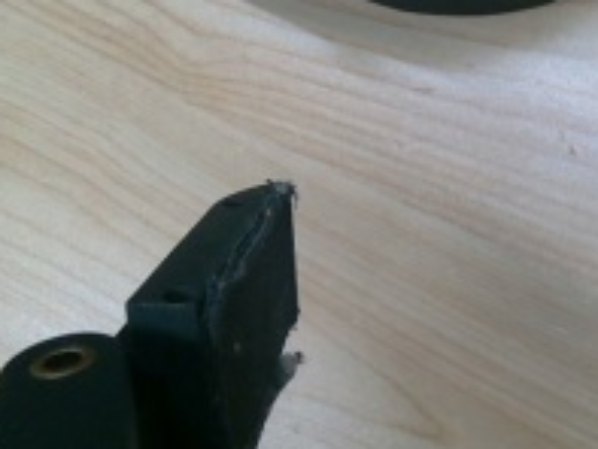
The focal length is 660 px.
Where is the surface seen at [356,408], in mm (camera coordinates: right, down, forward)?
(15, 46, 167)

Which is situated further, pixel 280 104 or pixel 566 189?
pixel 280 104

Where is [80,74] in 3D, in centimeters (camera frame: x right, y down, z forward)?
(-5.9, -4.2, 19.8)

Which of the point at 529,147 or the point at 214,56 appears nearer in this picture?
the point at 529,147

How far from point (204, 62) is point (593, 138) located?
4.27 inches

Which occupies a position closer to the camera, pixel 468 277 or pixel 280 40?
pixel 468 277

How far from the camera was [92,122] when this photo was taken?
19.5cm

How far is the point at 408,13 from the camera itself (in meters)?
0.180

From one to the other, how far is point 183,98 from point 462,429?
0.115 meters

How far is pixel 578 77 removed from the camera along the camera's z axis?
167 millimetres

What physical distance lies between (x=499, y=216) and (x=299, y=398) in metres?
0.069

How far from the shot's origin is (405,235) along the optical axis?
0.171 metres

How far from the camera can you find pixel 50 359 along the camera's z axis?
7.5 centimetres

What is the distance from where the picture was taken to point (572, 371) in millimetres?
157

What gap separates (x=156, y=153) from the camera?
18.9cm

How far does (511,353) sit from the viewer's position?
0.527 ft

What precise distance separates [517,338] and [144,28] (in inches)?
5.25

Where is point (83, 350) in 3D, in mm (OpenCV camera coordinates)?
(-22, 13, 76)

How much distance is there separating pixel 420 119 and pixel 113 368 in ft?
0.401

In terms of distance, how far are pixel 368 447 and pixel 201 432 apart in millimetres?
98

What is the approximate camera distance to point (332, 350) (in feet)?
0.561
